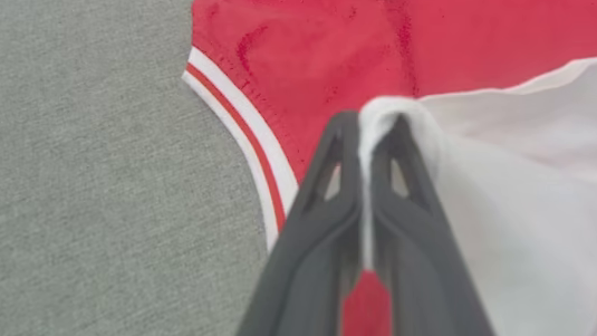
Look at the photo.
Q: Please compute the straight-line distance between the spot at pixel 225,12 and the spot at pixel 167,327. Give it in m. Reply in plain English.
A: My estimate is 0.149 meters.
Q: Need the closer of the spot at pixel 423,46 and the spot at pixel 167,327 to the camera. Reply in plain English.
A: Pretty sure it's the spot at pixel 167,327.
Q: How far off is the spot at pixel 116,332 from whoever took this picture? Give it in m. Reply in plain English.
A: Looks like 0.215 meters.
Q: Depth estimate for the spot at pixel 1,258, please. Give it in m. Reply in plain English.
A: 0.241 meters from the camera.
Q: When you look at this photo, can you tell me which of the two, the spot at pixel 212,97 or the spot at pixel 63,2, is positioned farther away from the camera that took it? Reply in plain English.
A: The spot at pixel 63,2.
Q: I want to know how far the spot at pixel 225,12 is from the camera. Give it in m. Reply in plain English.
A: 0.277 meters or so.
